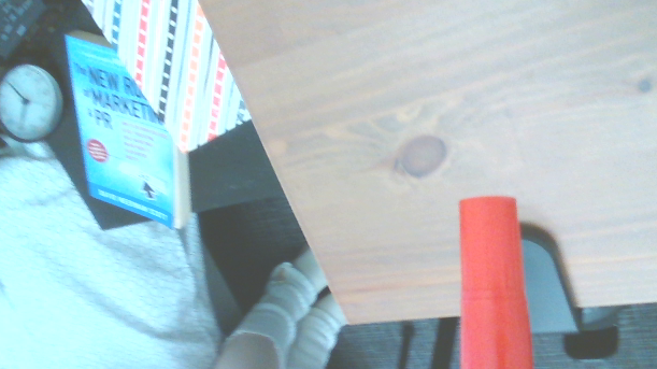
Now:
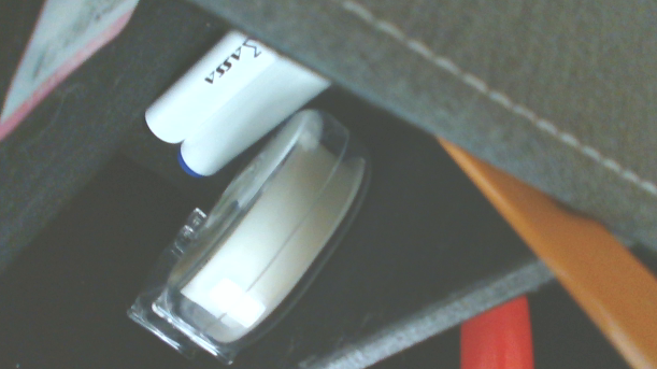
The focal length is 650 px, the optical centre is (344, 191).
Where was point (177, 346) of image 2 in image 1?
out of view
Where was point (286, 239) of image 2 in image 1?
out of view
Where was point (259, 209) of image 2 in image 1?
out of view
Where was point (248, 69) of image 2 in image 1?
out of view
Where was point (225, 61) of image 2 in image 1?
out of view
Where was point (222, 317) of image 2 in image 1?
out of view
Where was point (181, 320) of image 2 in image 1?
out of view
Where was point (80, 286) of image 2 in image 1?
out of view
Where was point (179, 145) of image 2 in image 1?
out of view
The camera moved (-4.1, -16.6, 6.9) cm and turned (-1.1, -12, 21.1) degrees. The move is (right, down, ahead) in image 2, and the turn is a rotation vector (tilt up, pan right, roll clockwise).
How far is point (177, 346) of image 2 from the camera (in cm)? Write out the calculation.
Match in image 1: out of view, so can't triangulate
Depth ≈ 20.0 cm
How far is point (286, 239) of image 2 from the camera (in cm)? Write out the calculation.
Match in image 1: out of view, so can't triangulate
Depth ≈ 15.6 cm
